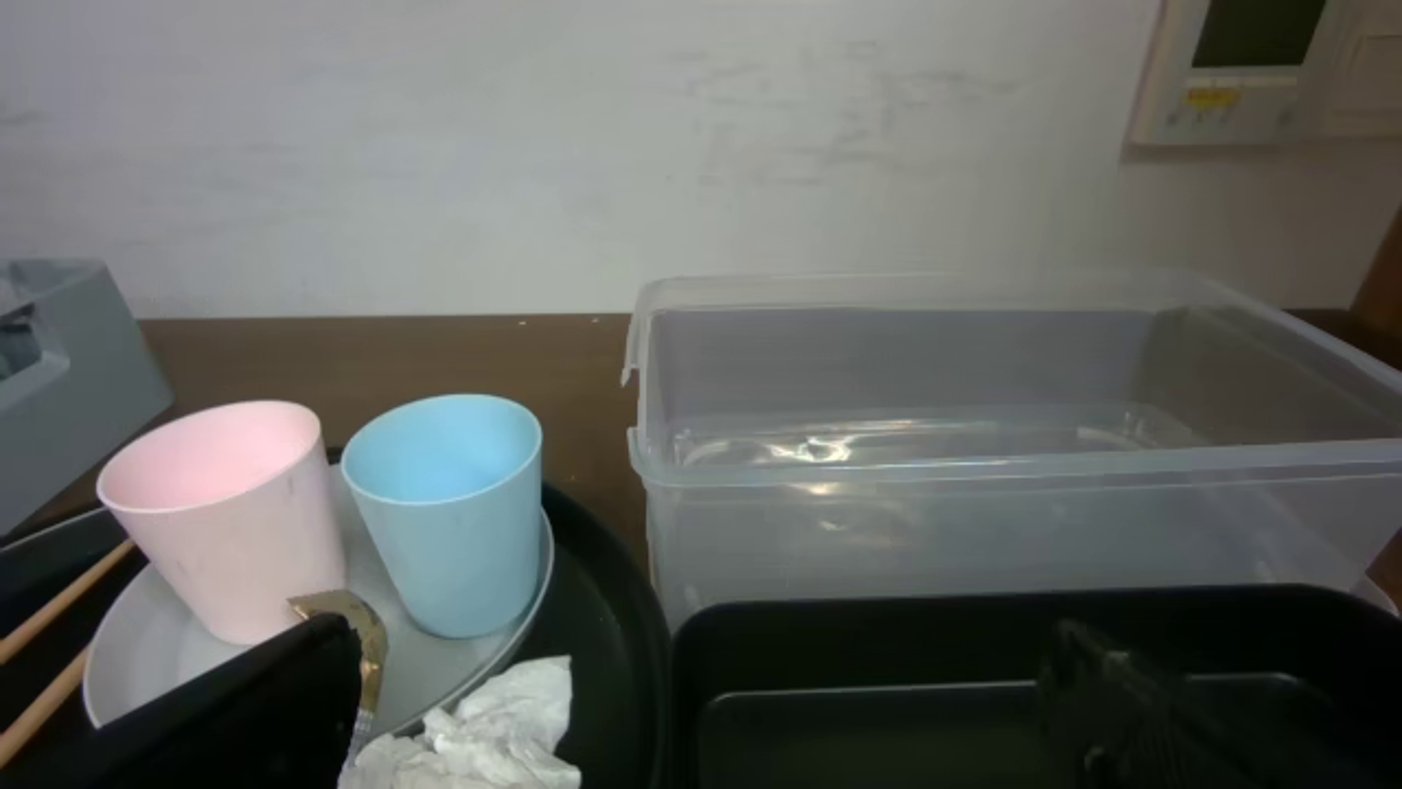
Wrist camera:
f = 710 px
### How much jaw opening does the light-blue cup require in m?
About 0.066 meters

### Is the black rectangular tray at x=859, y=691 or is the white napkin the farther one from the camera?
The black rectangular tray

### Need to know how long the light-blue cup is before moving on. Measure in m.
About 0.102 meters

